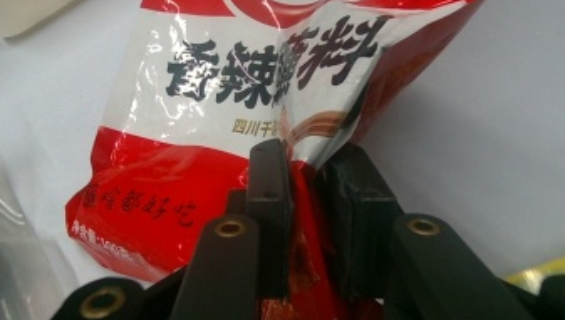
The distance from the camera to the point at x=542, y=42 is 15.3 cm.
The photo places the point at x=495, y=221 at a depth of 12.6 cm.
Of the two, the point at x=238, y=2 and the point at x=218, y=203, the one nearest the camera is the point at x=218, y=203.
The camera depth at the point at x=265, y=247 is 7.5 cm.
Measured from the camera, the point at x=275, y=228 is 7.4 cm away.
